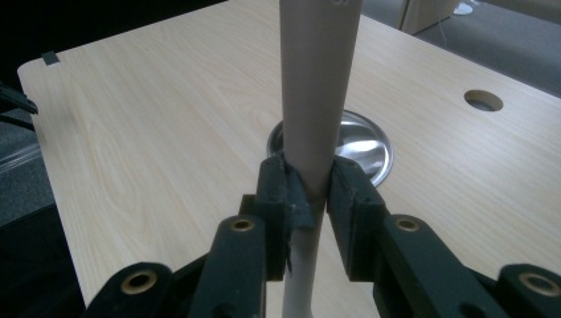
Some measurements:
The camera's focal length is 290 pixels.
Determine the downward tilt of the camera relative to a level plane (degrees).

50°.

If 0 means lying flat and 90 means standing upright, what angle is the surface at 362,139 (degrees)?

2°.

